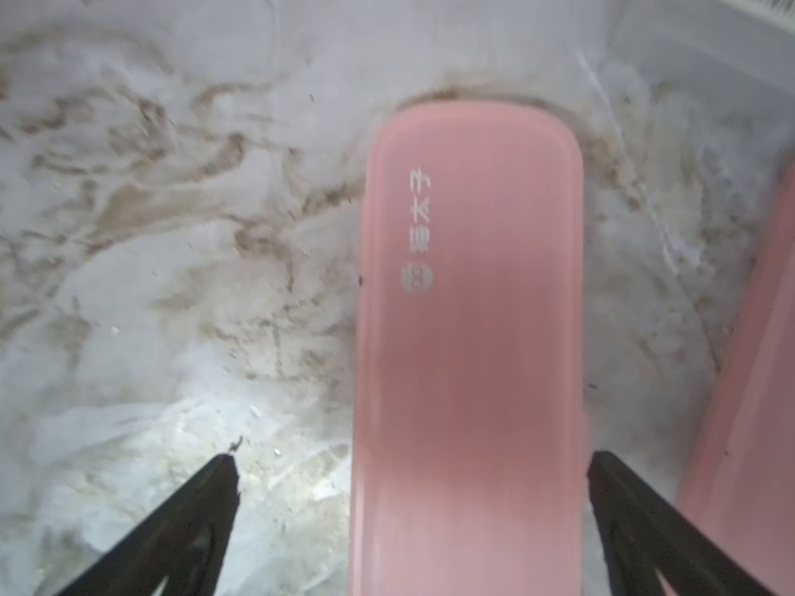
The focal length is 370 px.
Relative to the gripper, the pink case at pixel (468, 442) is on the right.
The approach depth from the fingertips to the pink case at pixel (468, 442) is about 0.019 meters.
